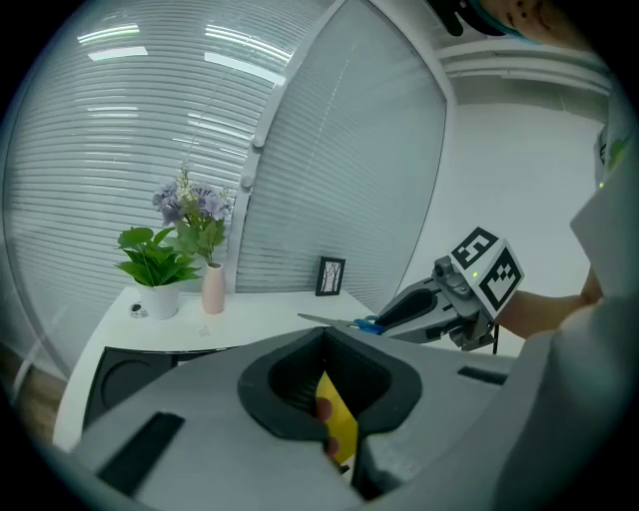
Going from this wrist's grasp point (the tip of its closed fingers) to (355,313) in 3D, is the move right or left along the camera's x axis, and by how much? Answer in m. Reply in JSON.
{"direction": "right", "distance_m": 0.121}

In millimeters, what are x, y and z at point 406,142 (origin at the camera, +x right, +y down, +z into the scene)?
(455, -597, 626)

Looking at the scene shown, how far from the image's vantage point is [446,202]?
841 mm

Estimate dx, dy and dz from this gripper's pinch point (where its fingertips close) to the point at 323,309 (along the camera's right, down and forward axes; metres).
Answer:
(0.002, 0.137, 0.389)

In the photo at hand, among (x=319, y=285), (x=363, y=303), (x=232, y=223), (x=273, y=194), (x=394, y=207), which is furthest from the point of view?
(x=363, y=303)

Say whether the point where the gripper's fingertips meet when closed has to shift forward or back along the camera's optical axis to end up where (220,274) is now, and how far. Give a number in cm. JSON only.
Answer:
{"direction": "forward", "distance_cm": 19.8}

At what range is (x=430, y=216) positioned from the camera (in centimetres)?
92.6

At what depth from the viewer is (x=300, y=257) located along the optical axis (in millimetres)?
543

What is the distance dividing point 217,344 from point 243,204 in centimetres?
34.3

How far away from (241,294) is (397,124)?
1007 millimetres

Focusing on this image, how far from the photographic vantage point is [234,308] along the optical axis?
0.37 metres

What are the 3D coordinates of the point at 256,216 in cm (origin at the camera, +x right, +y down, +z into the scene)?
(-19.2, -11.4, 42.0)

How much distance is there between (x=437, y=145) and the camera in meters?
0.79

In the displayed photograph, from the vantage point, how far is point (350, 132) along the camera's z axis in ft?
1.54

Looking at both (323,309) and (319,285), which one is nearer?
(323,309)

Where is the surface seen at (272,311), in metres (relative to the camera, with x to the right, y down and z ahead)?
(-0.142, 0.167, 0.411)

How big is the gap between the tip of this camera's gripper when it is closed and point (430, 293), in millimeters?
165

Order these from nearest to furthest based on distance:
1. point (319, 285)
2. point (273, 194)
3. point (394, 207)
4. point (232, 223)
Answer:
1. point (232, 223)
2. point (273, 194)
3. point (319, 285)
4. point (394, 207)

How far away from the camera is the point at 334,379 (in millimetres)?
87

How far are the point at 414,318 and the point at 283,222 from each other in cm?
43.1

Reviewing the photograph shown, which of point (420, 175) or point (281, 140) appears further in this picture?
point (420, 175)

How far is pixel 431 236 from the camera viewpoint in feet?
3.01

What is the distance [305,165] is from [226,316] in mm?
495

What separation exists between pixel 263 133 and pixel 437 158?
119.9 centimetres

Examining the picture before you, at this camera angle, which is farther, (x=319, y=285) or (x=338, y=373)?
(x=319, y=285)

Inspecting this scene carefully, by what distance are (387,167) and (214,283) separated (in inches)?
31.54

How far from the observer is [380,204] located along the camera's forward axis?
0.67m
